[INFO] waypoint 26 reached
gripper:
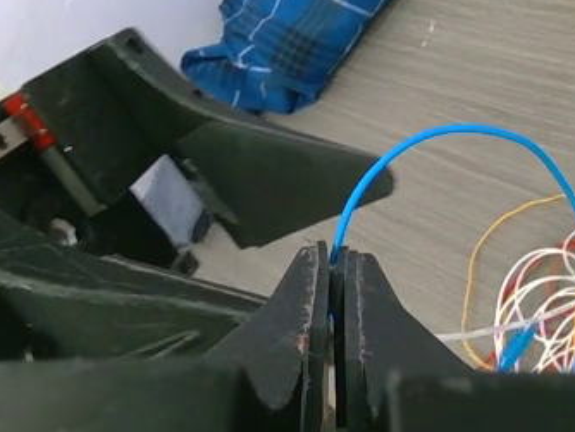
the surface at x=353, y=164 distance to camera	247 millimeters
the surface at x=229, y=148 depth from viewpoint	259 millimeters
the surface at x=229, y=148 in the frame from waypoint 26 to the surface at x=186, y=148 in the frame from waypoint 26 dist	18 millimeters
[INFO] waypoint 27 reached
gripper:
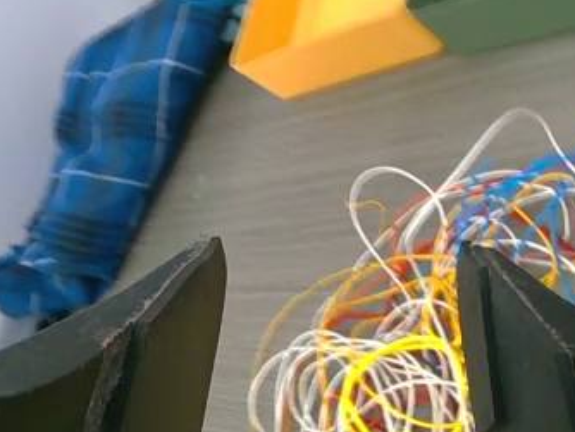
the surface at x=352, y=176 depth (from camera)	495 millimeters
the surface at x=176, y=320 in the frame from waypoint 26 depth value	174 millimeters
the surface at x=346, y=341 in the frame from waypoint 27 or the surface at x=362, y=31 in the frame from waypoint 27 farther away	the surface at x=362, y=31 in the frame from waypoint 27
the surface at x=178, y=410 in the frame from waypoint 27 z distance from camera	117 millimeters
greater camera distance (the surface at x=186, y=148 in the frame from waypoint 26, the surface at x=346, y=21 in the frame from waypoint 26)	the surface at x=346, y=21 in the frame from waypoint 26
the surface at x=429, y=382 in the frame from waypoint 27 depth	352 millimeters
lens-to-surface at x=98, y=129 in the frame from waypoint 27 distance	702 millimeters
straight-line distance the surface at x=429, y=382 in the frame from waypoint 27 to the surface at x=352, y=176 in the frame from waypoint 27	187 millimeters
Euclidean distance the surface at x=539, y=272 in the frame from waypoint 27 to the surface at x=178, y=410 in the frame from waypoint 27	283 millimeters
